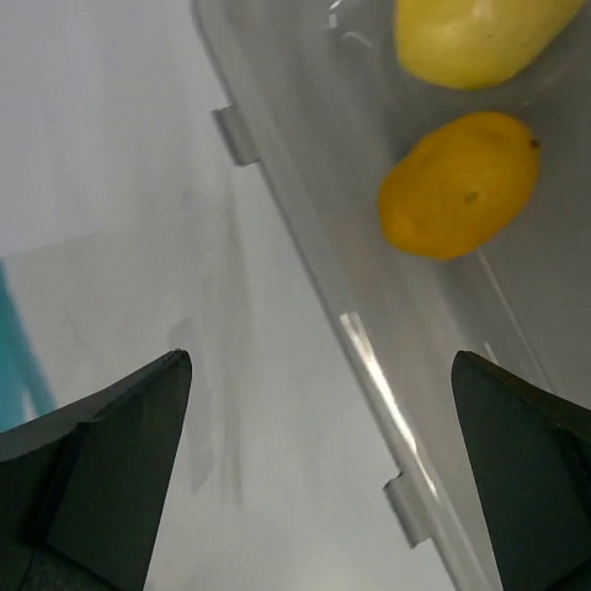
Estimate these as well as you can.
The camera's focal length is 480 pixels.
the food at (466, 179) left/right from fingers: right: 6.9 cm
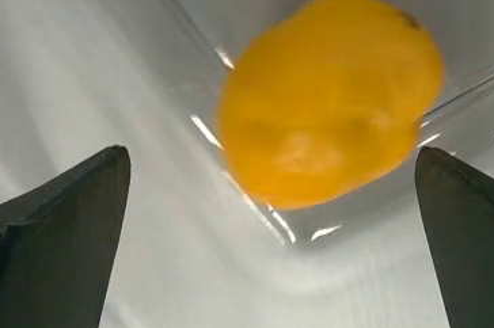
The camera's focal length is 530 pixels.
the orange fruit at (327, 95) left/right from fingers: right: 1.9 cm
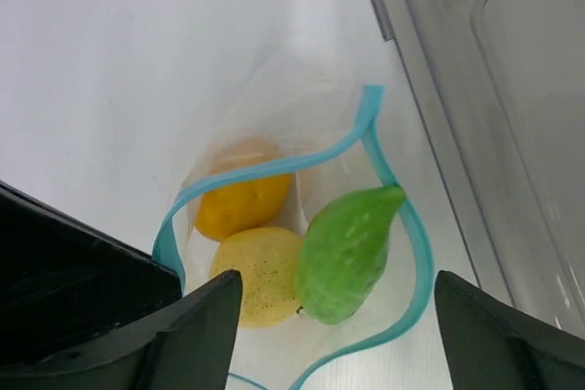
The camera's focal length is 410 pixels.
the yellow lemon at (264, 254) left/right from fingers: left: 5.2 cm
